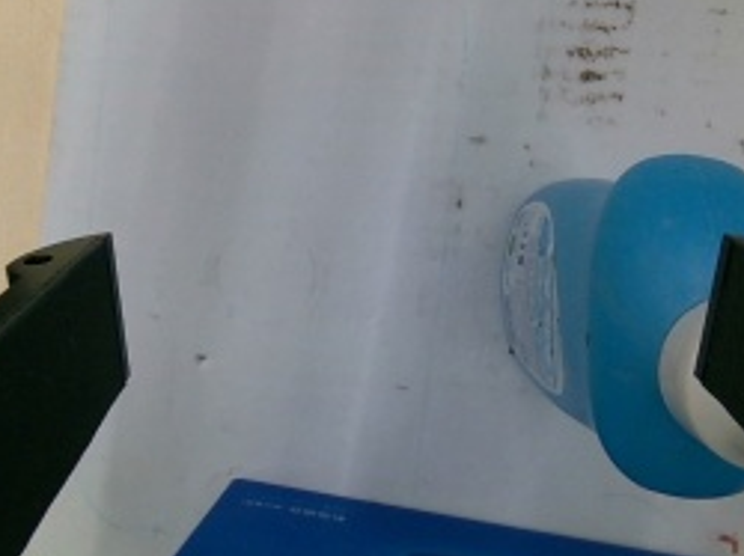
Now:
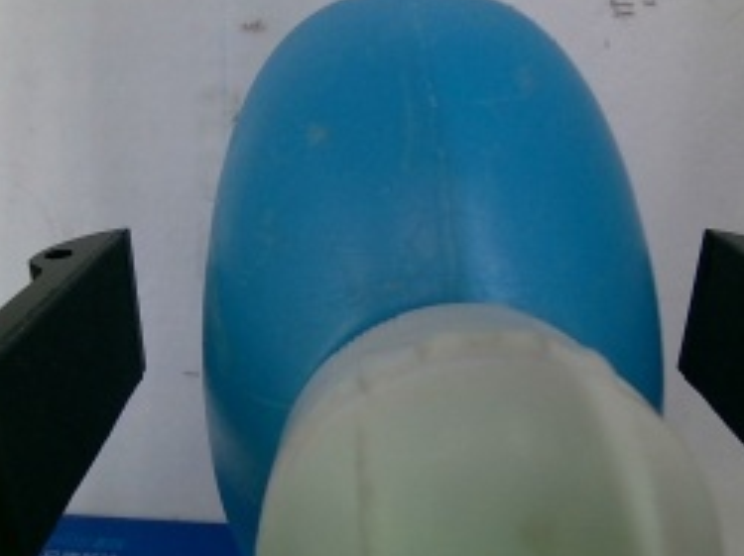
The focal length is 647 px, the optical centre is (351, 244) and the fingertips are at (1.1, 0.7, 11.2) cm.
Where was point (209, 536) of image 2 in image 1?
[395, 515]
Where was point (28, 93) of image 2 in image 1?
[311, 171]
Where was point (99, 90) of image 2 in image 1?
[363, 173]
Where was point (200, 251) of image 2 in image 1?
[423, 294]
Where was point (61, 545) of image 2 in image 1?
[300, 503]
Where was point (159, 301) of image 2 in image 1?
[385, 329]
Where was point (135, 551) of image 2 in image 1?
[354, 517]
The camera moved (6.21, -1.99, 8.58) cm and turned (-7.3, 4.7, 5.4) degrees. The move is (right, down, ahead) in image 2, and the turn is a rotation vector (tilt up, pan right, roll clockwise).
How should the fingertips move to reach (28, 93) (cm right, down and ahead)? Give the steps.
Same point in image 1: (311, 171)
Lens distortion: small
With the camera's turn undone = (311, 171) rotated by (7.3, -4.7, -5.4) degrees = (245, 92)
Disparity in x = 245 - 28 = 217 px
Pixels from centre = 245 - 351 = -106 px
Depth = (focal length * move right - pixels from centre * move ahead) / disparity = (647 * 6.21 - (-106) * 8.58) / 217 = (4017.87 - (-909.48)) / 217 = 4927.35 / 217 = 22.7 cm
Right of the camera = (x - centre x) * depth / focal length = (28 - 351) * 22.7 / 647 = -11.3 cm
Down from the camera = (y - centre y) * depth / focal length = (93 - 244) * 22.7 / 647 = -5.3 cm
Offset = (right, down, depth) - fingertips = (-11.3, -5.3, 22.7) - (1.1, 0.7, 11.2) = (-12.4, -6.0, 11.5) cm
If I closed now, would that point be between the fingertips? no
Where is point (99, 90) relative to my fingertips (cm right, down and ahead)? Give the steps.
Same point in image 1: (363, 173)
Lens distortion: small
With the camera's turn undone = (363, 173) rotated by (7.3, -4.7, -5.4) degrees = (299, 89)
Disparity in x = 299 - 99 = 200 px
Pixels from centre = 299 - 351 = -52 px
Depth = (focal length * move right - pixels from centre * move ahead) / disparity = (647 * 6.21 - (-52) * 8.58) / 200 = (4017.87 - (-446.16)) / 200 = 4464.03 / 200 = 22.3 cm
Right of the camera = (x - centre x) * depth / focal length = (99 - 351) * 22.3 / 647 = -8.7 cm
Down from the camera = (y - centre y) * depth / focal length = (90 - 244) * 22.3 / 647 = -5.3 cm
Offset = (right, down, depth) - fingertips = (-8.7, -5.3, 22.3) - (1.1, 0.7, 11.2) = (-9.8, -6.0, 11.1) cm
If I closed now, would that point be between the fingertips? no
